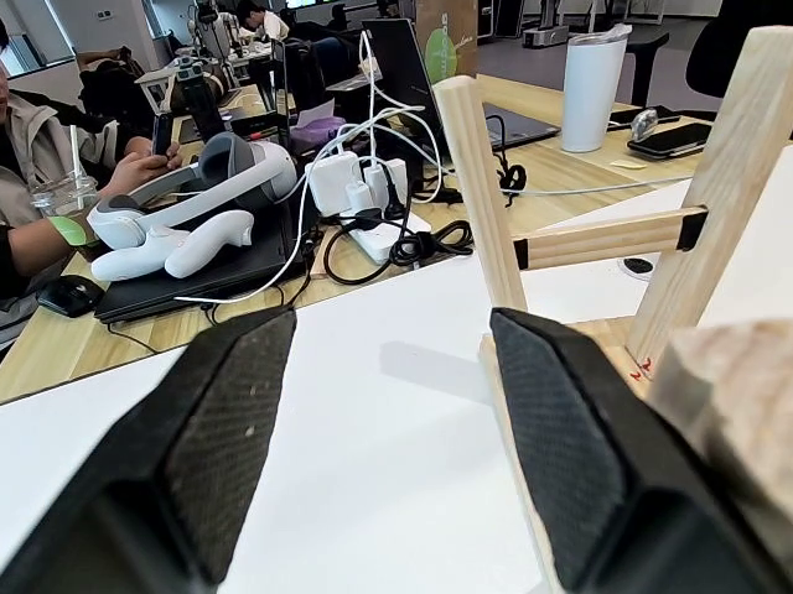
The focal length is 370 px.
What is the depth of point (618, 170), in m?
0.61
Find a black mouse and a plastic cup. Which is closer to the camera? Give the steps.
Black mouse: at (70, 296), depth: about 52.2 cm
Plastic cup: at (592, 68), depth: about 60.0 cm
Depths: 52.2 < 60.0
Closer to the camera: black mouse
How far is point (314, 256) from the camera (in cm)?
54.6
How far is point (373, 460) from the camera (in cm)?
28.9
